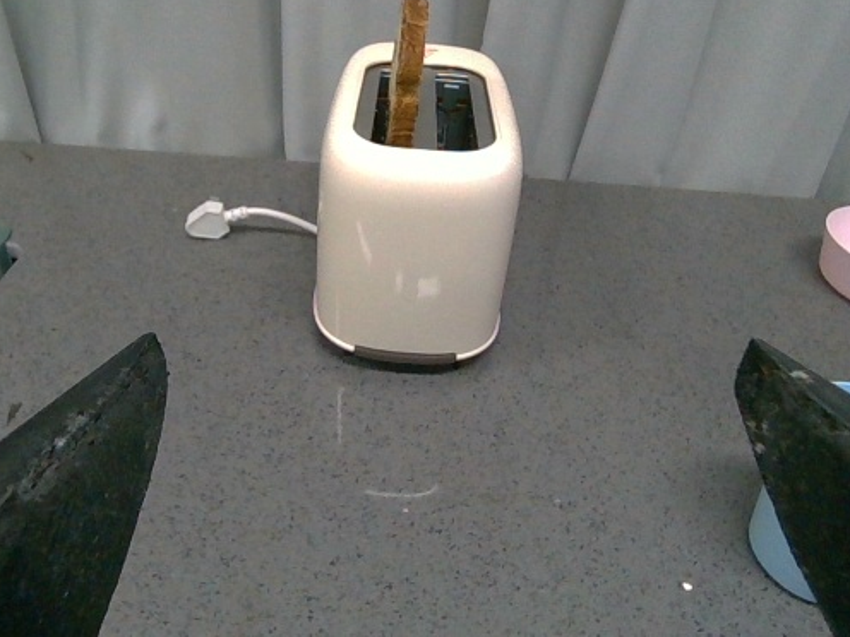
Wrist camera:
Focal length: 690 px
How far is the cups seen at x=828, y=509 displaced vertically from the end effector's aim, in the end effector frame in centimeters?
0.2 centimeters down
Do we move right or left to line up with the cups seen at x=828, y=509?
right
Checking: how far is the cups seen at x=828, y=509 from my camera right now in centimeters?
8.1 centimeters
